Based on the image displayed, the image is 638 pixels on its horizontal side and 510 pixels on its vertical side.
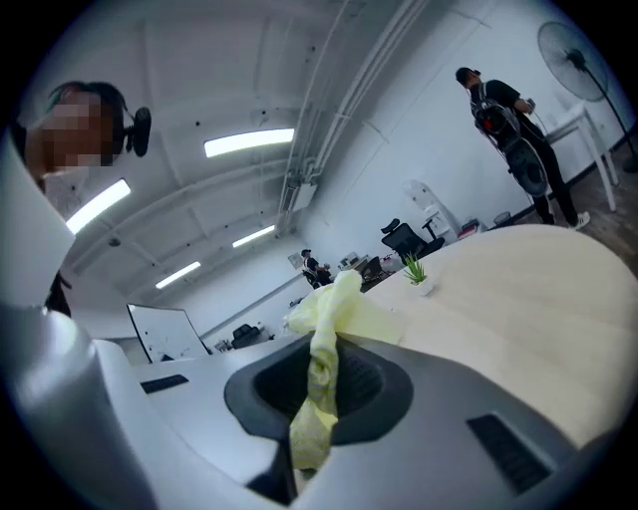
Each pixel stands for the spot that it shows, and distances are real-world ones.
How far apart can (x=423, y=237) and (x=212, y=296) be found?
18.748 ft

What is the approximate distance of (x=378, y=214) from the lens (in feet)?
9.80

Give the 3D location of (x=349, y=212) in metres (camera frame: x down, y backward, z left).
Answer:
(-1.111, -3.589, -0.678)

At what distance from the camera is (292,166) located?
3.22 meters

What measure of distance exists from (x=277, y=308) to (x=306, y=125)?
4958mm

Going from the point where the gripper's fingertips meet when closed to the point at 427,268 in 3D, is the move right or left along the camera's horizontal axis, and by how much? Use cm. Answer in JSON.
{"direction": "right", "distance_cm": 45.9}

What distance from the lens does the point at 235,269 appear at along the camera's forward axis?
462.2 cm

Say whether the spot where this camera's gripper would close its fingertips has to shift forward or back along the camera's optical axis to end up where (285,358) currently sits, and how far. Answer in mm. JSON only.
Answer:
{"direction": "back", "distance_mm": 39}

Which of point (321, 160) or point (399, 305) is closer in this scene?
point (399, 305)

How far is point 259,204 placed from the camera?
3983 millimetres

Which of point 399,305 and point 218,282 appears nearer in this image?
point 399,305

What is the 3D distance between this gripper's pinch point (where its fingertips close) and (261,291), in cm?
507.0

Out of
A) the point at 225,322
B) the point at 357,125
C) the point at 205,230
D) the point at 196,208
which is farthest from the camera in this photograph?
the point at 225,322

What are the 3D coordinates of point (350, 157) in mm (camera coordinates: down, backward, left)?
(-2116, -2817, -603)

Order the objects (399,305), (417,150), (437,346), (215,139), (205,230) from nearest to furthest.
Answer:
(437,346) < (399,305) < (215,139) < (417,150) < (205,230)

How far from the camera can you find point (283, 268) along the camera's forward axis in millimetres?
5244

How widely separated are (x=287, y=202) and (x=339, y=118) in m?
2.47

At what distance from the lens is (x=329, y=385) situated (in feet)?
0.27

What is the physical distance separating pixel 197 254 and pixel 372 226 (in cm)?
462.4

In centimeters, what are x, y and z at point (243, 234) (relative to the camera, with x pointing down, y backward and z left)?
(-68.0, -410.3, 229.2)

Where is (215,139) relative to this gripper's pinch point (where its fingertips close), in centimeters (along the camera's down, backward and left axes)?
(-145.1, -118.2, 124.8)

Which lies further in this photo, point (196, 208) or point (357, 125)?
point (196, 208)

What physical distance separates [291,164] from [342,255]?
286.4 centimetres

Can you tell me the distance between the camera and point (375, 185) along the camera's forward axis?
272.7 centimetres

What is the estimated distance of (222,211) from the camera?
10.709ft

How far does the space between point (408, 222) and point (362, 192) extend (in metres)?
1.16

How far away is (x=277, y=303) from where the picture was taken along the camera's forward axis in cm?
470.5
